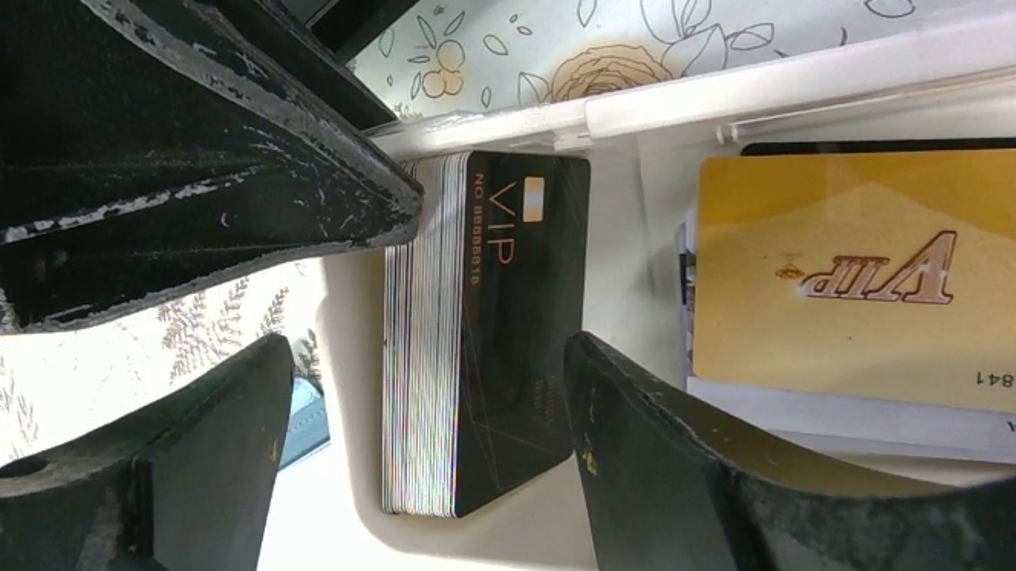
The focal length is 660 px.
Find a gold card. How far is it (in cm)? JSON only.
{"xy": [885, 290], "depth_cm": 14.3}
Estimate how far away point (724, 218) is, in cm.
15.5
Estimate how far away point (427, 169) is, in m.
0.145
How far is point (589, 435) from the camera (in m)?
0.126
